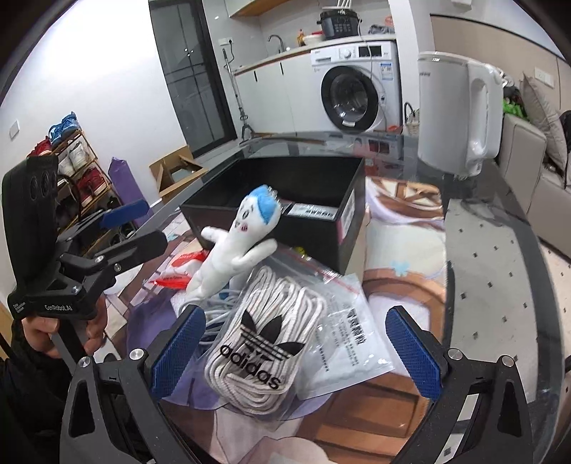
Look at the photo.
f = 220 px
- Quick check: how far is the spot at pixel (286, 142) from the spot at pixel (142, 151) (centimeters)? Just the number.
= 121.9
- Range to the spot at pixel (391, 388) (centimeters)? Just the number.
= 12.0
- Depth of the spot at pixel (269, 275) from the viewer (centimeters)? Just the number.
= 15.4
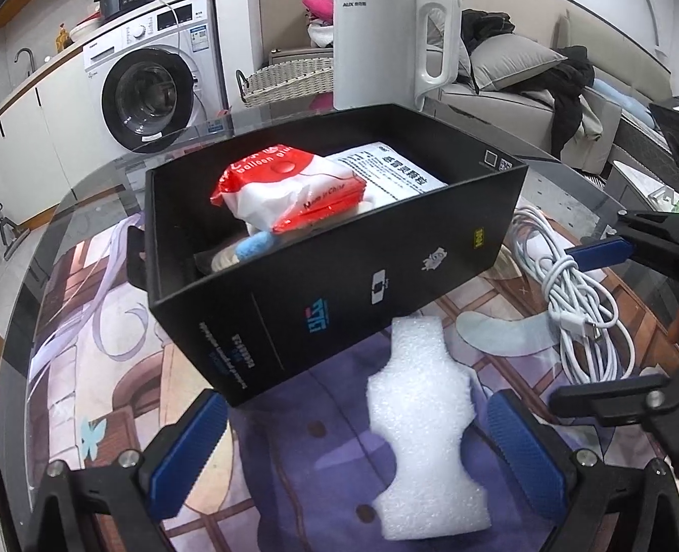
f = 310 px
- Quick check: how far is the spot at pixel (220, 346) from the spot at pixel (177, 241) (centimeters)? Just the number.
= 8.0
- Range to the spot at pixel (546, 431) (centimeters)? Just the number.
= 7.1
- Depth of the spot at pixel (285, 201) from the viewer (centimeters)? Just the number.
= 12.7
